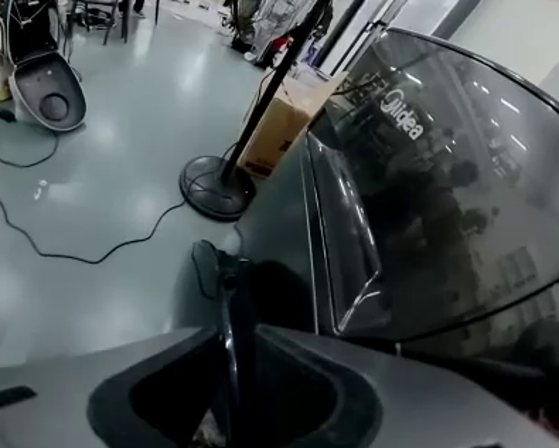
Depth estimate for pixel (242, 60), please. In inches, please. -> roughly 98.3 inches
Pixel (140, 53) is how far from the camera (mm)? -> roughly 1416 millimeters
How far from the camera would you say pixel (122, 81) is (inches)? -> roughly 43.4 inches
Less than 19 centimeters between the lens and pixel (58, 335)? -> no
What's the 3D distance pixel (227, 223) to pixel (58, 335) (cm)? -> roughly 80.2 centimeters
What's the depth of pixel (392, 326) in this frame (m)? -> roughly 0.091 meters
